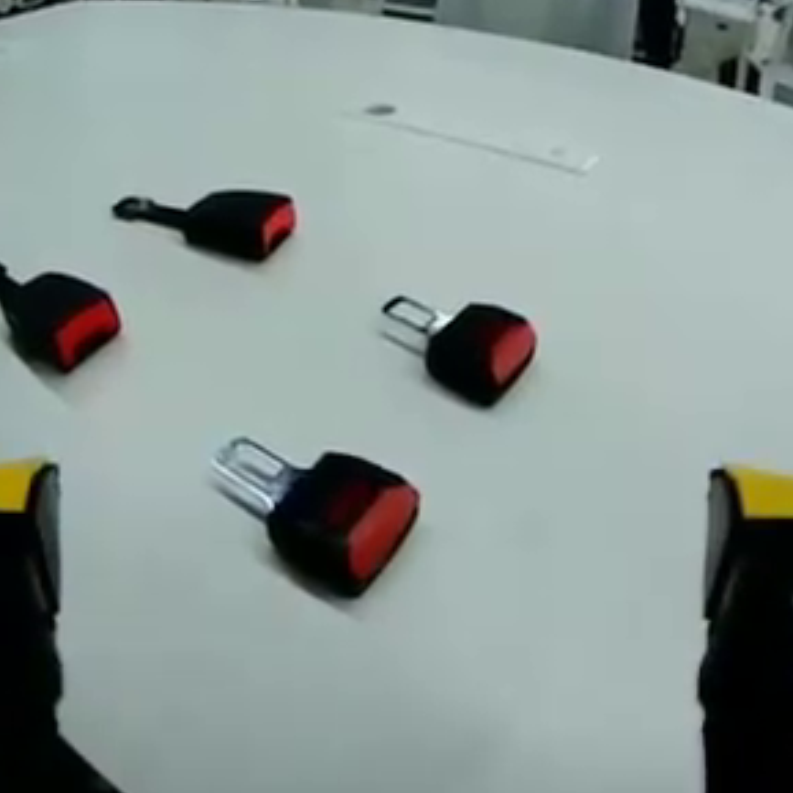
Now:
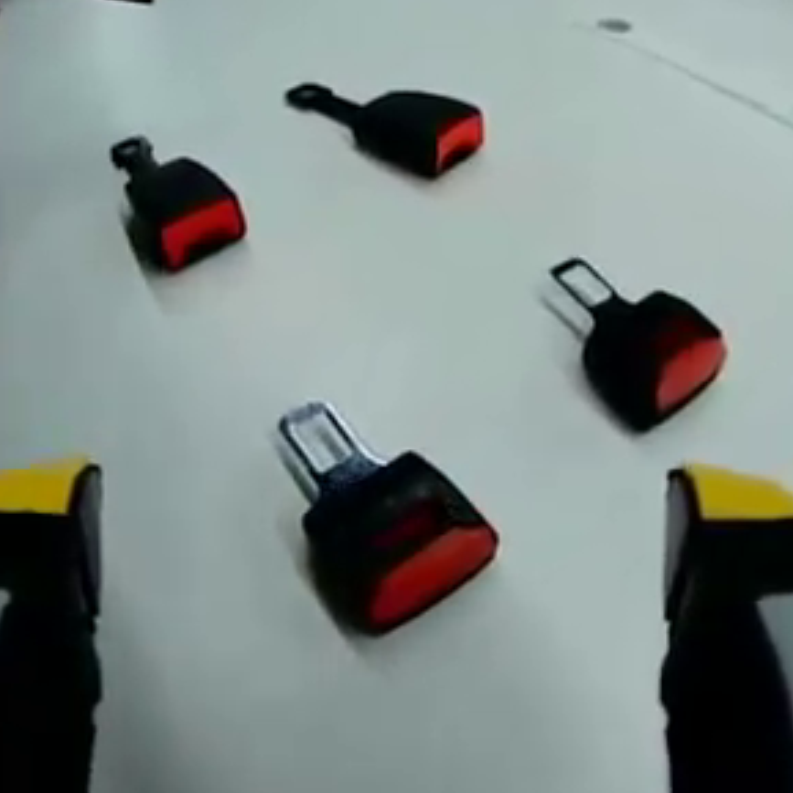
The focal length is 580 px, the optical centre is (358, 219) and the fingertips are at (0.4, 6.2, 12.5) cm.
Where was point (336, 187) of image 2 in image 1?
[179, 280]
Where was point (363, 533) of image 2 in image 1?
[320, 513]
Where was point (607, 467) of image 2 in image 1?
[471, 435]
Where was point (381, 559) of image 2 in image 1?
[337, 530]
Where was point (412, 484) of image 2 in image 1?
[344, 469]
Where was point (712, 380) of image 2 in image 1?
[531, 355]
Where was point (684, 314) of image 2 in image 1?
[494, 314]
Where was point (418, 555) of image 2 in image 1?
[364, 519]
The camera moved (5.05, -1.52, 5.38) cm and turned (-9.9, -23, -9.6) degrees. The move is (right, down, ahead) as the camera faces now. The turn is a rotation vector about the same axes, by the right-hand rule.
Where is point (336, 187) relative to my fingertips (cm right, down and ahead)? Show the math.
In image 1: (179, 280)
Lens distortion: too large to triangulate
Estimated depth: about 33.8 cm
Right of the camera = (x - centre x) * depth / focal length = (336 - 358) * 33.8 / 580 = -1.3 cm
Down from the camera = (y - centre y) * depth / focal length = (187 - 219) * 33.8 / 580 = -1.9 cm
Offset = (right, down, depth) - fingertips = (-1.3, -1.9, 33.8) - (0.4, 6.2, 12.5) = (-1.7, -8.1, 21.3) cm
Between the fingers? no
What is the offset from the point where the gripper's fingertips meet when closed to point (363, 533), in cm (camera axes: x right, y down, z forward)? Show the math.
In image 1: (320, 513)
Lens distortion: too large to triangulate
Estimated depth: about 15.4 cm
Right of the camera: about 0.1 cm
Down from the camera: about 9.3 cm
Offset = (right, down, depth) - fingertips = (0.1, 9.3, 15.4) - (0.4, 6.2, 12.5) = (-0.3, 3.1, 2.9) cm
Between the fingers? no
